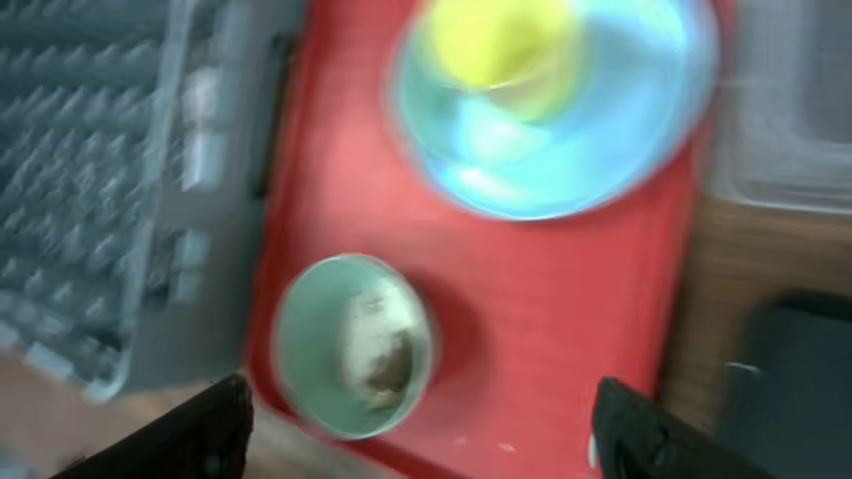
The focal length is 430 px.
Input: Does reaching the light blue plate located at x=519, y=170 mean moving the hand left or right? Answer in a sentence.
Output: To grasp the light blue plate located at x=519, y=170, the jaws have to slide right.
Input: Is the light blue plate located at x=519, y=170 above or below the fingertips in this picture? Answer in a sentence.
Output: In the picture, the light blue plate located at x=519, y=170 is above the fingertips.
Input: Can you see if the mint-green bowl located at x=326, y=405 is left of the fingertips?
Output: yes
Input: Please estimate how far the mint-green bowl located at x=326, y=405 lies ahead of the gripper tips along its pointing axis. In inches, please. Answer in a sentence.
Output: The gripper's remaining advance to be level with the mint-green bowl located at x=326, y=405 is 6.4 in.
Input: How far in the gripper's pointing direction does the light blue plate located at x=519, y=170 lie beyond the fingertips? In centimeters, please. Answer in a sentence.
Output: The forward offset of the light blue plate located at x=519, y=170 from the gripper's fingertips along the gripper's axis is 20.9 cm.
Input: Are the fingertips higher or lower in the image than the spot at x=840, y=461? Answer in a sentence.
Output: The fingertips are higher in the image.
